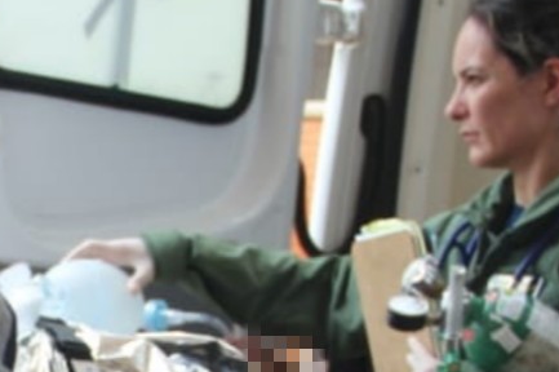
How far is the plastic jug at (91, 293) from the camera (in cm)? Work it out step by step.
Edge pixels: (41, 280), (143, 307)
Real span ≈ 16.3 cm
Apparent span = sqrt((143 - 41)^2 + (307 - 280)^2) = 106 px
Focal length ≈ 2200 px
Distance = focal length * real span / apparent span = 2200 * 16.3 / 106 = 338.3 cm
